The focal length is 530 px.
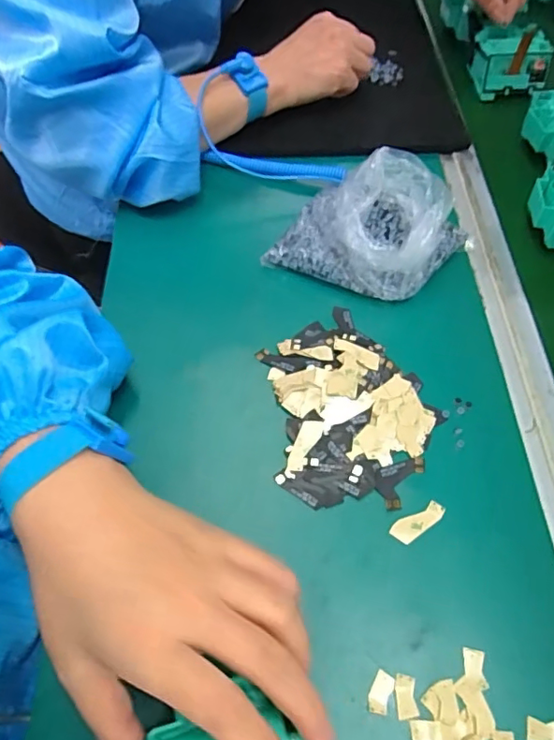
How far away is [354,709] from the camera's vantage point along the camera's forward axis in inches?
10.95

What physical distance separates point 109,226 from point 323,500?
1.442ft

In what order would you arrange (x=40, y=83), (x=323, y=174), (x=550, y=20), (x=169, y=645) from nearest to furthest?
1. (x=169, y=645)
2. (x=40, y=83)
3. (x=323, y=174)
4. (x=550, y=20)

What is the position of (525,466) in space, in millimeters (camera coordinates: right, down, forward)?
(165, 64, 351)

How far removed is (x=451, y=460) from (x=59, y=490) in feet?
0.790

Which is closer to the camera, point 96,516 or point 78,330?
point 96,516

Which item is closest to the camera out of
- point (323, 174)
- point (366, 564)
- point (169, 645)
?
point (169, 645)

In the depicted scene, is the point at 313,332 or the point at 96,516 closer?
the point at 96,516

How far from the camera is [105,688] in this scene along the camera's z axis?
234 mm

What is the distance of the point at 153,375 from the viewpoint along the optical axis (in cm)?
39.0

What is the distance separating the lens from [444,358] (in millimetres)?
395

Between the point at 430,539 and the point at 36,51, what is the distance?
41.4 cm

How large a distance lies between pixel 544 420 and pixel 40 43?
432 mm

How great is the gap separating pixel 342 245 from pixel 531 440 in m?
0.199

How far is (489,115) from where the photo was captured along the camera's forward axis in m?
0.590

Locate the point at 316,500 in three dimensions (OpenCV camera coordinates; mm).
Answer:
(25, 83, 337)

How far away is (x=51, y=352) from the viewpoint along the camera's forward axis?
29.3 centimetres

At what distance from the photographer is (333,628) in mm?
300

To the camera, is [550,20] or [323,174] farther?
[550,20]

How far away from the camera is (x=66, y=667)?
0.781 feet

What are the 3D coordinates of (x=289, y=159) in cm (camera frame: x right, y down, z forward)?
(1.2, -19.8, 50.3)

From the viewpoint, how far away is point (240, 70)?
0.469m

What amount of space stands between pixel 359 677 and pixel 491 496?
0.449 ft
